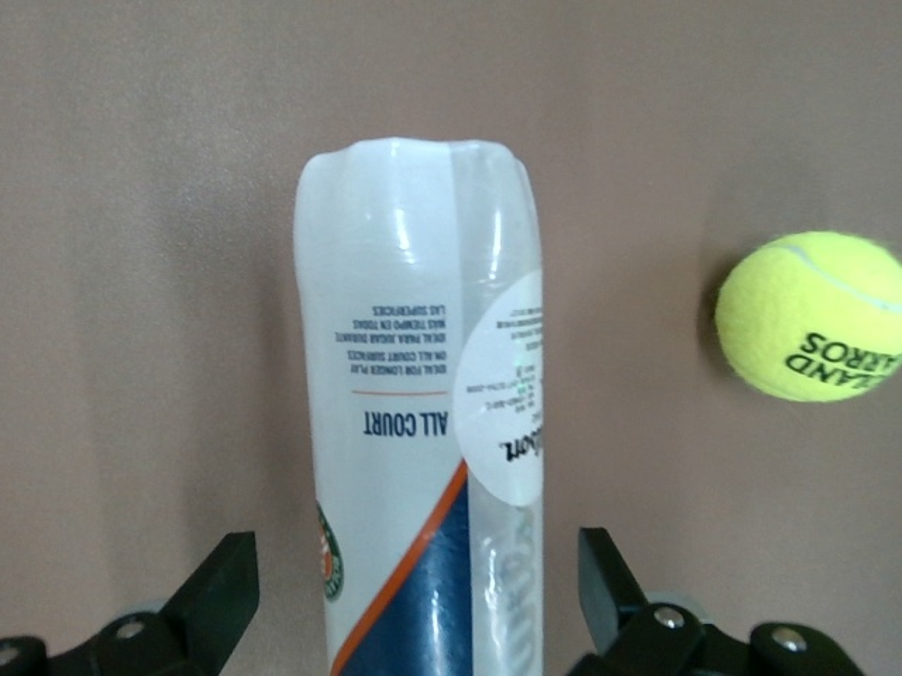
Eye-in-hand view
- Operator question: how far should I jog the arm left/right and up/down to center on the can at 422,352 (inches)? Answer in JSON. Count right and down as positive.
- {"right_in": 0, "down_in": -2}
